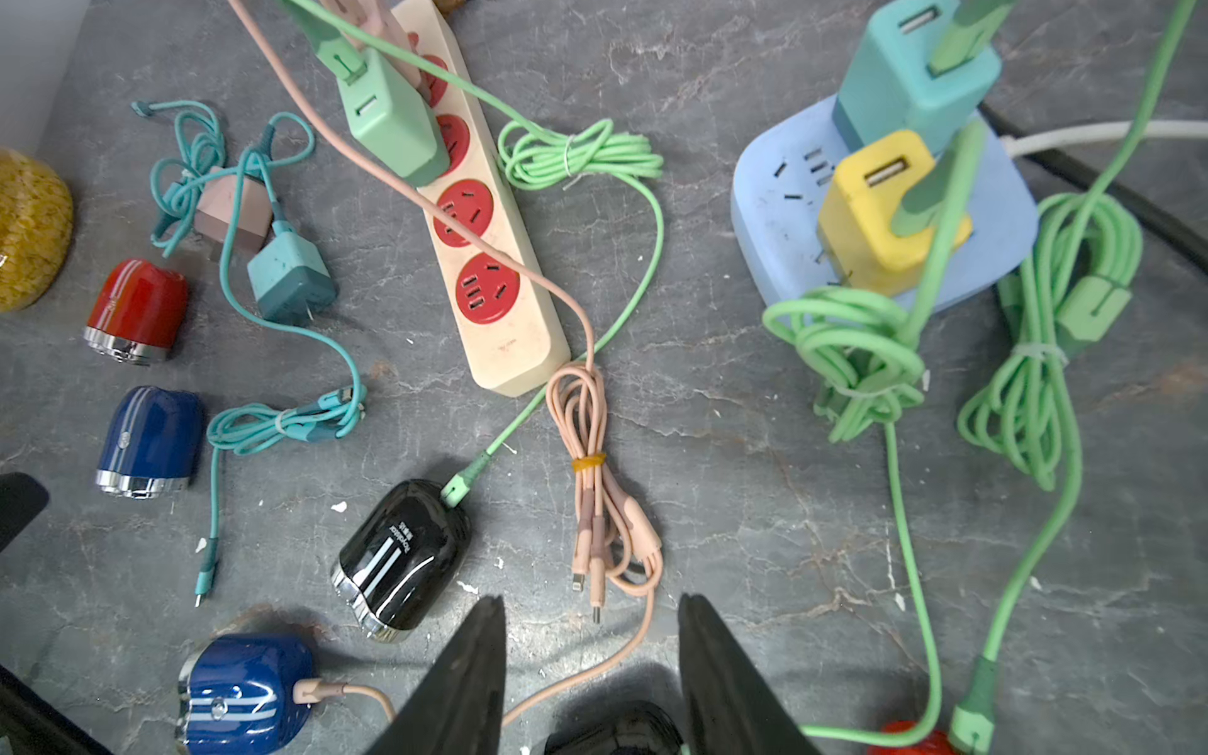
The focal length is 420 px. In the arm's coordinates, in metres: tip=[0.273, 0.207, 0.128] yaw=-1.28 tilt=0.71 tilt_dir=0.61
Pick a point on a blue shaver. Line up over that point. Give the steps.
Blue shaver: at (245, 693)
Where the gripper would land: (655, 540)
Gap right in the image ≈ -0.217 m
Gap up in the image ≈ -0.080 m
Image right, in the arm's axes = (cos(yaw), sin(yaw)) = (cos(-1.28), sin(-1.28)) = (0.287, -0.958)
Image up, in the arm's axes = (-sin(yaw), cos(yaw)) = (0.958, 0.287)
Move = gap right × image right + gap up × image up = -0.217 × (0.287, -0.958) + (-0.080) × (0.958, 0.287) = (-0.139, 0.185) m
Target = tip + move = (0.273, 0.207) + (-0.139, 0.185) = (0.134, 0.392) m
Distance to move = √((-0.139)² + 0.185²) = 0.231 m
Lined up to begin with (within 0.02 m)? 0.231 ≥ 0.02, so no
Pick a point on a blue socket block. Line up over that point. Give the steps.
Blue socket block: at (779, 216)
Where the gripper would land: (655, 540)
Gap right in the image ≈ 0.062 m
Gap up in the image ≈ 0.133 m
Image right, in the arm's axes = (cos(yaw), sin(yaw)) = (cos(-1.28), sin(-1.28)) = (0.287, -0.958)
Image up, in the arm's axes = (-sin(yaw), cos(yaw)) = (0.958, 0.287)
Move = gap right × image right + gap up × image up = 0.062 × (0.287, -0.958) + 0.133 × (0.958, 0.287) = (0.145, -0.021) m
Target = tip + move = (0.273, 0.207) + (0.145, -0.021) = (0.418, 0.186) m
Distance to move = √(0.145² + (-0.021)²) = 0.147 m
Lined up to begin with (within 0.02 m)? 0.147 ≥ 0.02, so no
